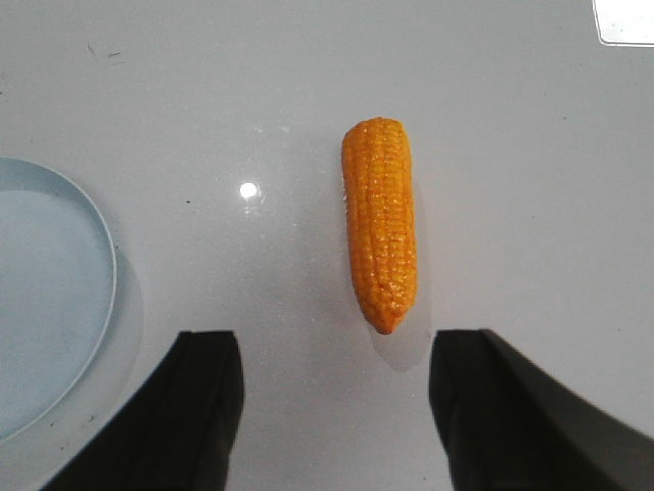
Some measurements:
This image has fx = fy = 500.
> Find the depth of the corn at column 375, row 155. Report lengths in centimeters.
About 30.3 cm
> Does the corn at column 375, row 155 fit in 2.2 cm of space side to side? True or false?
False
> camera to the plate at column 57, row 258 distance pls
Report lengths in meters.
About 0.337 m
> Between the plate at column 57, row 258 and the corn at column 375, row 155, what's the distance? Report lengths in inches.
About 8.7 in
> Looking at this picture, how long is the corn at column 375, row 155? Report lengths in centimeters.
About 13.1 cm
